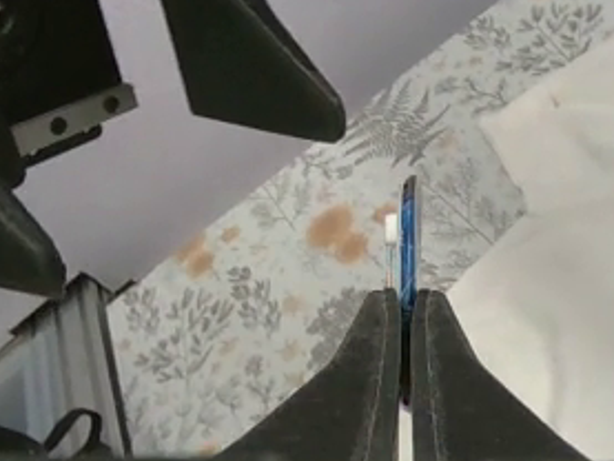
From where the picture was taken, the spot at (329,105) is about 255 mm away.
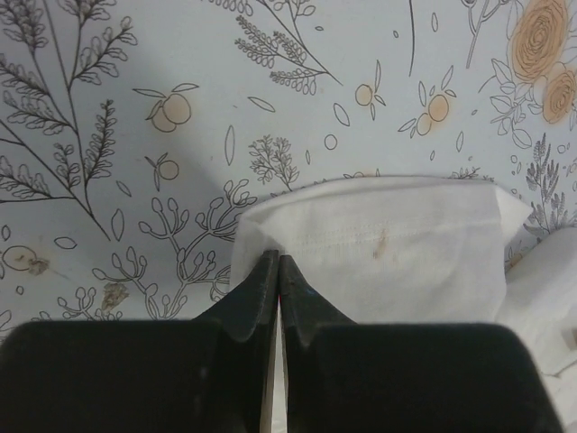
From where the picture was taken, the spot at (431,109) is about 158 mm away.
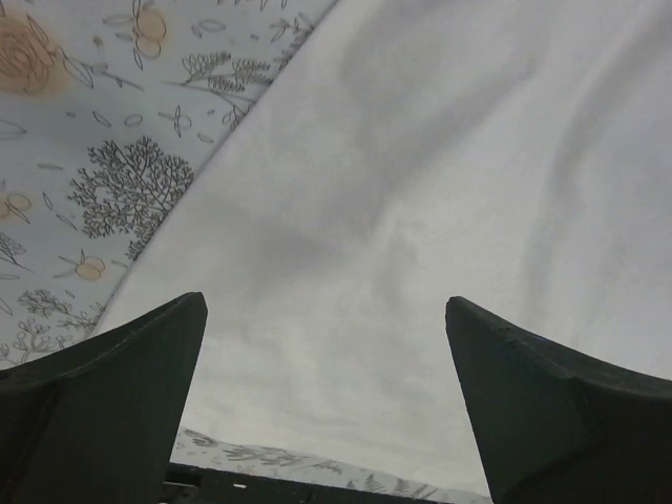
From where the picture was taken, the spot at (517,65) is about 186 mm away.
